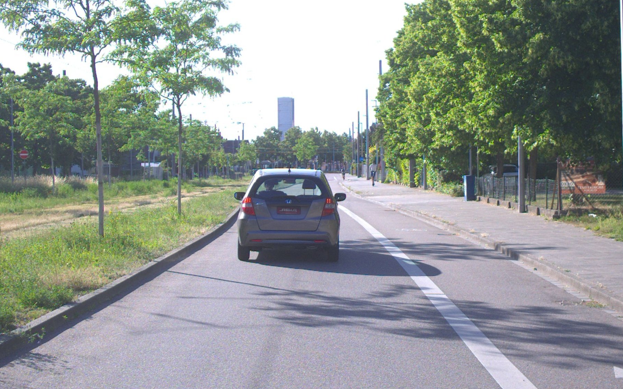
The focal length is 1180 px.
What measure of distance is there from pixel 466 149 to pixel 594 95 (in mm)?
25409

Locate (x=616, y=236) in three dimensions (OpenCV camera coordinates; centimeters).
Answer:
(603, 82, 2337)

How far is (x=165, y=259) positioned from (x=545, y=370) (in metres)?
9.80

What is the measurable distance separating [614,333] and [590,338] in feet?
1.40

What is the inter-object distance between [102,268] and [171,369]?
243 inches

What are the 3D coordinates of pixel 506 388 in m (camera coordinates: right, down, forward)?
(1.42, 1.41, 8.63)

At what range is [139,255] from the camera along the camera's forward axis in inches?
703

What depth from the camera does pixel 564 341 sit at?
11165mm

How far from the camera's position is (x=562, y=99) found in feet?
97.6

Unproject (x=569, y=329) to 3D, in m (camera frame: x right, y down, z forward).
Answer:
(2.62, 1.36, 12.02)

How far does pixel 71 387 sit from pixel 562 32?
22.2 metres

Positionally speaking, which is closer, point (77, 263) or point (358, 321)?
point (358, 321)

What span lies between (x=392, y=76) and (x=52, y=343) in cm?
6209

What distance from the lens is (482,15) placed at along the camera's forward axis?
3097cm

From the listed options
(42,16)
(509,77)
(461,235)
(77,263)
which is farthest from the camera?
(509,77)

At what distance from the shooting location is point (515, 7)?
30219mm

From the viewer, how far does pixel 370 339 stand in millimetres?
11091

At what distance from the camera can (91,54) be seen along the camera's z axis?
58.8 feet

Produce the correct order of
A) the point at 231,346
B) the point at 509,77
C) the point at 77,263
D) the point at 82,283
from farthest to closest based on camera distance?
the point at 509,77
the point at 77,263
the point at 82,283
the point at 231,346

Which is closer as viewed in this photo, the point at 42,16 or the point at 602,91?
the point at 42,16

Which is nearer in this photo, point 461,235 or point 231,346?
point 231,346

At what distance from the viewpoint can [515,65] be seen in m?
30.1

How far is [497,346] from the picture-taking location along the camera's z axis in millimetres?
10699
